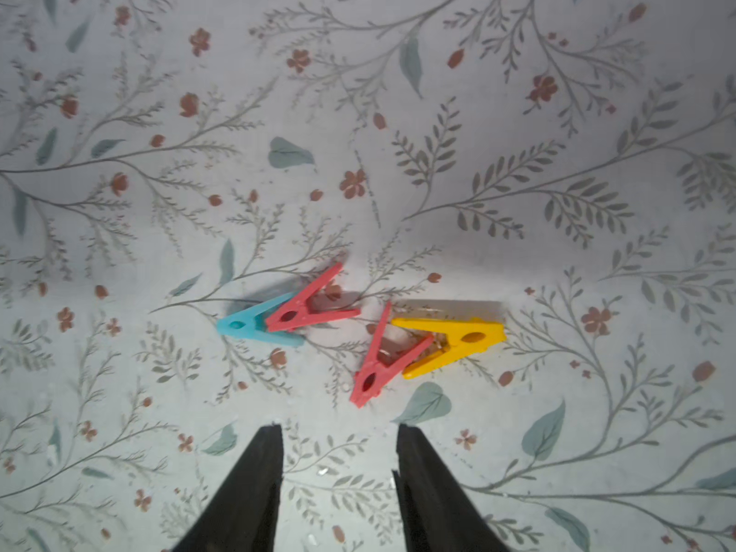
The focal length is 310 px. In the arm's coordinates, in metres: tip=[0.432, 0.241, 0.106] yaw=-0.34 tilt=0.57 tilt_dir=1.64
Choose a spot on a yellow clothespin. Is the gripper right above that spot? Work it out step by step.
Yellow clothespin: pixel (459, 342)
Going straight down, the gripper lands at: (373, 379)
Gap right in the image ≈ 0.044 m
Gap up in the image ≈ 0.021 m
Image right, in the arm's axes = (cos(yaw), sin(yaw)) = (cos(-0.34), sin(-0.34)) = (0.943, -0.333)
Image up, in the arm's axes = (-sin(yaw), cos(yaw)) = (0.333, 0.943)
Move = gap right · image right + gap up · image up = 0.044 · (0.943, -0.333) + 0.021 · (0.333, 0.943) = (0.048, 0.005) m
New position = tip + move = (0.432, 0.241) + (0.048, 0.005) = (0.480, 0.246) m
Distance to move = √(0.048² + 0.005²) = 0.048 m
Lined up (within 0.02 m)? 0.048 ≥ 0.02, so no
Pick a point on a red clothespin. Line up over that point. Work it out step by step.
Red clothespin: pixel (311, 306)
Going straight down, the gripper lands at: (373, 379)
Gap right in the image ≈ -0.038 m
Gap up in the image ≈ 0.035 m
Image right, in the arm's axes = (cos(yaw), sin(yaw)) = (cos(-0.34), sin(-0.34)) = (0.943, -0.333)
Image up, in the arm's axes = (-sin(yaw), cos(yaw)) = (0.333, 0.943)
Move = gap right · image right + gap up · image up = -0.038 · (0.943, -0.333) + 0.035 · (0.333, 0.943) = (-0.024, 0.046) m
New position = tip + move = (0.432, 0.241) + (-0.024, 0.046) = (0.408, 0.287) m
Distance to move = √((-0.024)² + 0.046²) = 0.052 m
Lined up to begin with (within 0.02 m)? 0.052 ≥ 0.02, so no
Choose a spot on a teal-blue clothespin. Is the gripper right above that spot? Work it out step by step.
Teal-blue clothespin: pixel (251, 327)
Going straight down, the gripper lands at: (373, 379)
Gap right in the image ≈ -0.073 m
Gap up in the image ≈ 0.024 m
Image right, in the arm's axes = (cos(yaw), sin(yaw)) = (cos(-0.34), sin(-0.34)) = (0.943, -0.333)
Image up, in the arm's axes = (-sin(yaw), cos(yaw)) = (0.333, 0.943)
Move = gap right · image right + gap up · image up = -0.073 · (0.943, -0.333) + 0.024 · (0.333, 0.943) = (-0.061, 0.047) m
New position = tip + move = (0.432, 0.241) + (-0.061, 0.047) = (0.371, 0.288) m
Distance to move = √((-0.061)² + 0.047²) = 0.077 m
Lined up (within 0.02 m)? 0.077 ≥ 0.02, so no
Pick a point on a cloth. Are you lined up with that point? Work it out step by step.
Cloth: pixel (91, 143)
Going straight down, the gripper lands at: (373, 379)
Gap right in the image ≈ -0.211 m
Gap up in the image ≈ 0.145 m
Image right, in the arm's axes = (cos(yaw), sin(yaw)) = (cos(-0.34), sin(-0.34)) = (0.943, -0.333)
Image up, in the arm's axes = (-sin(yaw), cos(yaw)) = (0.333, 0.943)
Move = gap right · image right + gap up · image up = -0.211 · (0.943, -0.333) + 0.145 · (0.333, 0.943) = (-0.151, 0.207) m
New position = tip + move = (0.432, 0.241) + (-0.151, 0.207) = (0.281, 0.448) m
Distance to move = √((-0.151)² + 0.207²) = 0.256 m
Lined up (within 0.02 m)? 0.256 ≥ 0.02, so no
